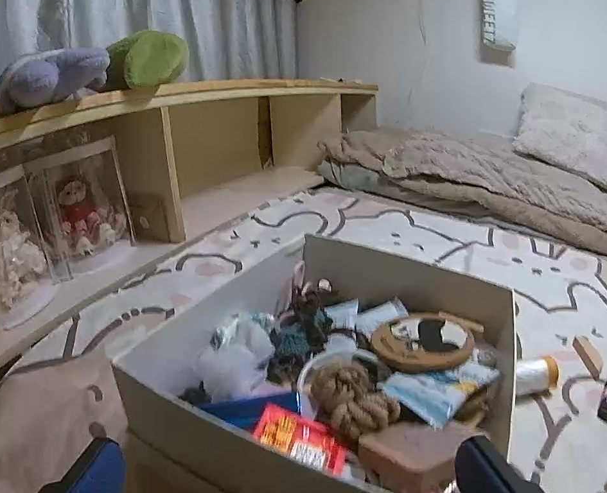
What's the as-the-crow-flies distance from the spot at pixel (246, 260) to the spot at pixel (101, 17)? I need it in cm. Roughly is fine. 69
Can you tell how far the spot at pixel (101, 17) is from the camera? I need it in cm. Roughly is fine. 72
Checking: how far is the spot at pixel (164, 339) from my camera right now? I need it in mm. 290
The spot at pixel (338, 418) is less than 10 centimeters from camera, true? no
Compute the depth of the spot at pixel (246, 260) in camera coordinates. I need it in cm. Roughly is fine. 67
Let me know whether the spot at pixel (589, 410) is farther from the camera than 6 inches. yes
